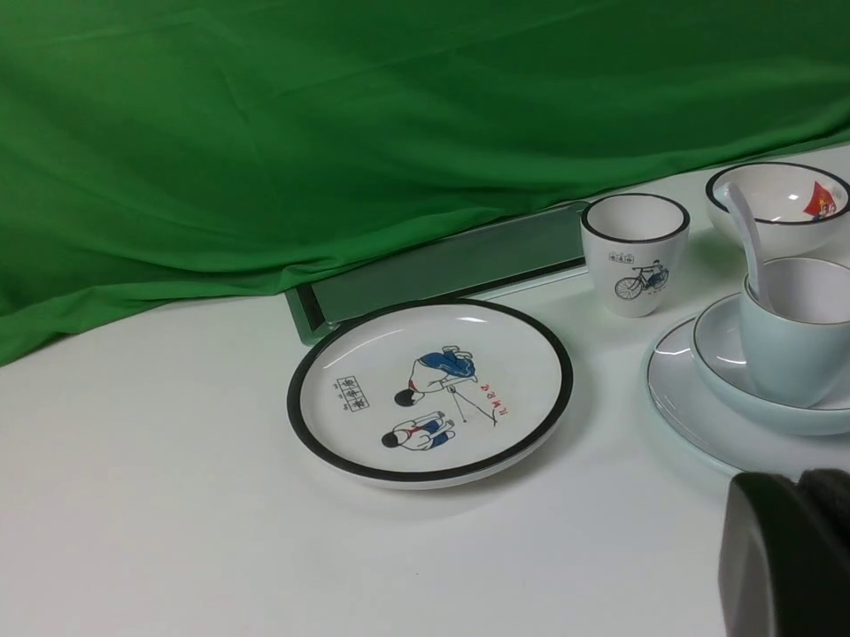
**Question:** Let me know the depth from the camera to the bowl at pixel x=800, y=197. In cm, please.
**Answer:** 66.5 cm

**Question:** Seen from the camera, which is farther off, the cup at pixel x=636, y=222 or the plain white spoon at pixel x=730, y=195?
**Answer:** the cup

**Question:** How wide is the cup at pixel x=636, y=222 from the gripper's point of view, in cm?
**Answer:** 6.8 cm

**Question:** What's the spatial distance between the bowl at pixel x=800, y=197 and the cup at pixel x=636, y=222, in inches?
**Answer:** 6.6 in

